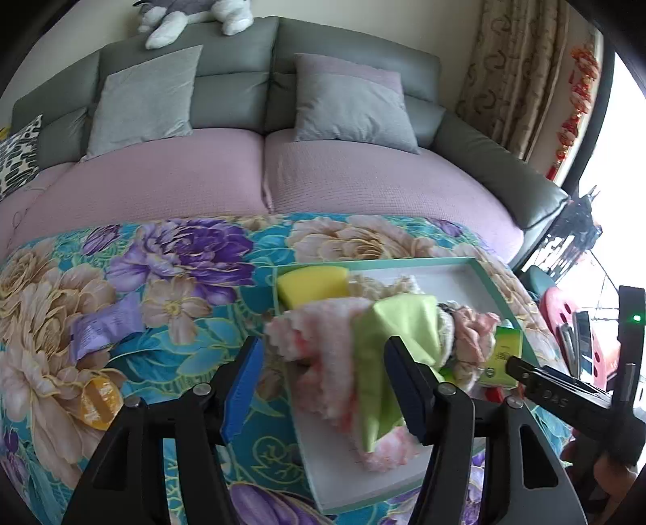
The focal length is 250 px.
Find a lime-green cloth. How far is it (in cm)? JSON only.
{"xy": [409, 324], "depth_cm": 16.8}
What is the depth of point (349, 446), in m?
0.17
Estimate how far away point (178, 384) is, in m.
0.18
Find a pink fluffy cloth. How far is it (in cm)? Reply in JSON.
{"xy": [323, 364], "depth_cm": 16.2}
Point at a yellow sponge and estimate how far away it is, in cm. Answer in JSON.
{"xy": [313, 285], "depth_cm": 23.9}
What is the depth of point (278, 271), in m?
0.25
